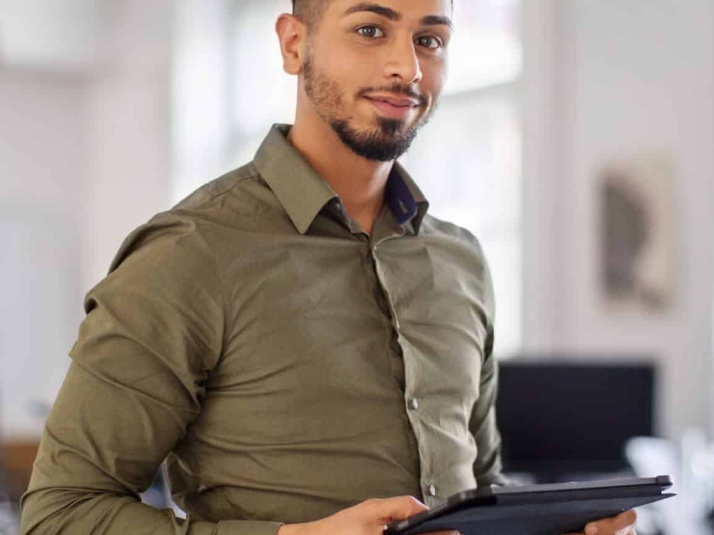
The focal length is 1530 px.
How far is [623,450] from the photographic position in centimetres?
561

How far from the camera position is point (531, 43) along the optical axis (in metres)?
7.28

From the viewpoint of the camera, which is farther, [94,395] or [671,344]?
[671,344]

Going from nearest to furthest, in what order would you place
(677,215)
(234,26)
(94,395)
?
(94,395)
(677,215)
(234,26)

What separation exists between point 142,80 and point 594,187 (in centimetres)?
364

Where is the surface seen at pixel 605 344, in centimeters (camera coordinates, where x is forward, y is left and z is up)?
(701, -114, -35)

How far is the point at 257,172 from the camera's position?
1.77m

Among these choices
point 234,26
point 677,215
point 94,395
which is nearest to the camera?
point 94,395

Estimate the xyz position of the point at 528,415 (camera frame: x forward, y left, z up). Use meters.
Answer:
(5.61, -0.63, -0.54)

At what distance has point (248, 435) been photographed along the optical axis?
1.66 metres

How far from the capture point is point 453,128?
8.06 metres

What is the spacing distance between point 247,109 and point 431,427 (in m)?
7.70

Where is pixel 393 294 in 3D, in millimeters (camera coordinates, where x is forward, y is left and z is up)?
(1754, -42, -31)

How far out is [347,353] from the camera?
5.56 feet

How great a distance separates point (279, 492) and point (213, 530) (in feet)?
0.36

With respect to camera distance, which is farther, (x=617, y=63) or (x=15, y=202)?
(x=15, y=202)

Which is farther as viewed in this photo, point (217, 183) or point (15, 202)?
point (15, 202)

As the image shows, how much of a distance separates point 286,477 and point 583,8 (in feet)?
19.0

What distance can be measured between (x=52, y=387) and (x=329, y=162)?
8589mm

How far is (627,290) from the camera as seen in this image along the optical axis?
6.87 m

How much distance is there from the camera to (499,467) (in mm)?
2023

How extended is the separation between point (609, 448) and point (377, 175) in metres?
4.00

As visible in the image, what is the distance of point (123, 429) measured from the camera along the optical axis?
5.15ft
